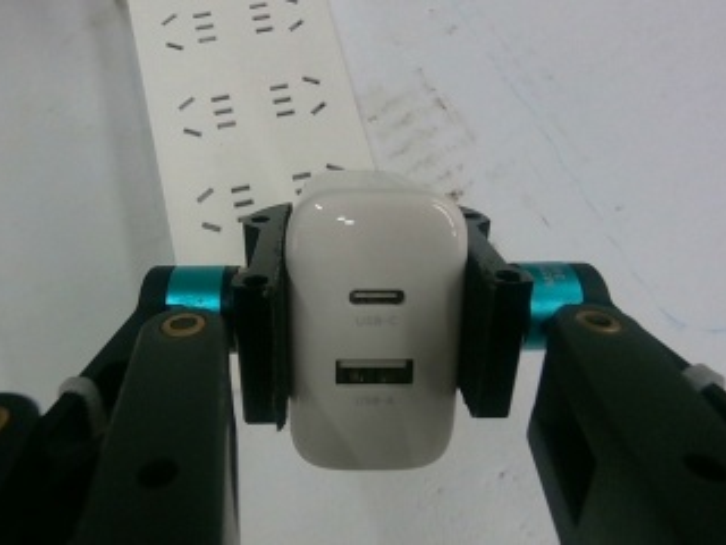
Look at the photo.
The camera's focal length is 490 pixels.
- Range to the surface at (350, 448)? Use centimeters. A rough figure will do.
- 10 centimeters from the camera.
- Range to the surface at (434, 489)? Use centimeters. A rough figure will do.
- 21 centimeters from the camera.
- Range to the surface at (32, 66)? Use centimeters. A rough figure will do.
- 23 centimeters from the camera.
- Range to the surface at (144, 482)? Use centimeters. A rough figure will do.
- 5 centimeters from the camera.
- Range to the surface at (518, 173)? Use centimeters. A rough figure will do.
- 25 centimeters from the camera.
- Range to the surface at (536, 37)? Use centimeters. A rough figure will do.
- 27 centimeters from the camera.
